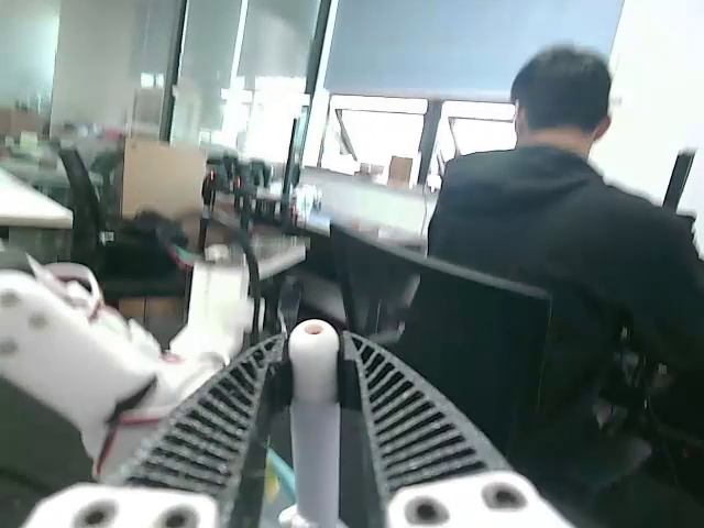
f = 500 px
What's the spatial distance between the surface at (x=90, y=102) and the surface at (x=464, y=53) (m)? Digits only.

2.07

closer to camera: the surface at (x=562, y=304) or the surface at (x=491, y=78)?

surface at (x=562, y=304)

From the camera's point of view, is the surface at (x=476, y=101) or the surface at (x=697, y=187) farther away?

surface at (x=476, y=101)

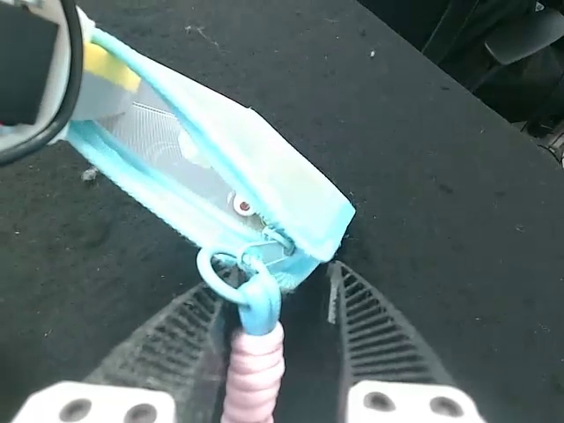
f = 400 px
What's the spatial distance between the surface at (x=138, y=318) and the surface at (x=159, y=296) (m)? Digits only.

0.02

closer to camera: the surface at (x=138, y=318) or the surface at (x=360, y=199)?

surface at (x=138, y=318)

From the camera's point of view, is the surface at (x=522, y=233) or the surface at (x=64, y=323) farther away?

surface at (x=522, y=233)

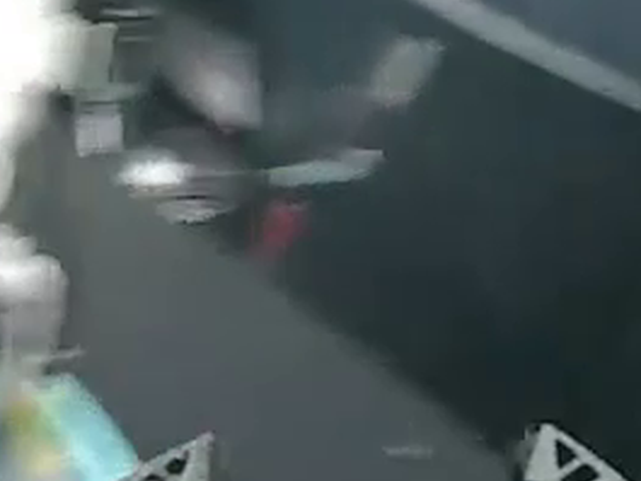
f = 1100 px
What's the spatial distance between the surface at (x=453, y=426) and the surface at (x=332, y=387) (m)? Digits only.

0.07

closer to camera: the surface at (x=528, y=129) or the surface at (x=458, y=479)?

surface at (x=458, y=479)

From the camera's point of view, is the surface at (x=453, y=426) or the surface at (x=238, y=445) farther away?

surface at (x=453, y=426)

